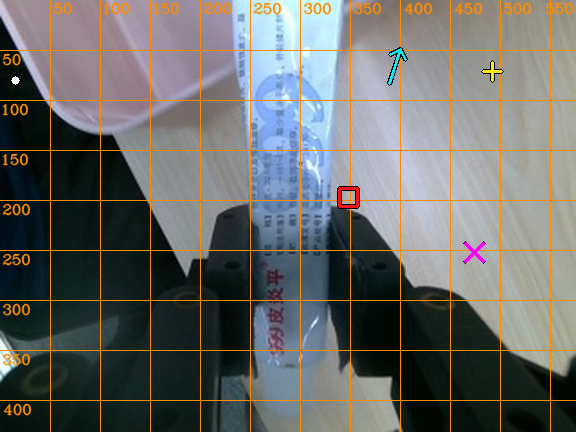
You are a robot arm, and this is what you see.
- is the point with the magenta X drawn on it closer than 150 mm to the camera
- nope
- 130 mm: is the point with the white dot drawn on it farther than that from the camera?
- yep
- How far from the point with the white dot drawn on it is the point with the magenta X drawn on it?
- 383 mm
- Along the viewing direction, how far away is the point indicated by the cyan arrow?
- 255 mm
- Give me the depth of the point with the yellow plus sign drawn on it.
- 257 mm
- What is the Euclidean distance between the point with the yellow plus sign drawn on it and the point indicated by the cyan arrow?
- 59 mm
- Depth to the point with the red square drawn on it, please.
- 274 mm
